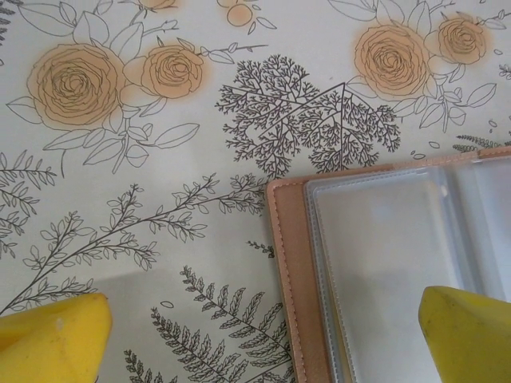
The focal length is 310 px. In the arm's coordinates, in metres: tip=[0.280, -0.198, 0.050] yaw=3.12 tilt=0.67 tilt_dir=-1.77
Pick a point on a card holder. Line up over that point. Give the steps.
Card holder: pixel (291, 279)
Spot straight below the gripper: (252, 292)
Error right in the picture: about 0.017 m
Error up in the picture: about 0.005 m
Picture right, in the arm's axes = (cos(yaw), sin(yaw)) = (cos(3.12), sin(3.12)) = (-1.000, 0.022)
Picture up, in the arm's axes = (-sin(yaw), cos(yaw)) = (-0.022, -1.000)
Move = error right * picture right + error up * picture up = 0.017 * (-1.000, 0.022) + 0.005 * (-0.022, -1.000) = (-0.017, -0.005) m
Target = tip + move = (0.280, -0.198) + (-0.017, -0.005) = (0.263, -0.203) m
Distance to move = sqrt((-0.017)^2 + (-0.005)^2) = 0.018 m
Already lined up (within 0.02 m)? 0.018 < 0.02, so yes
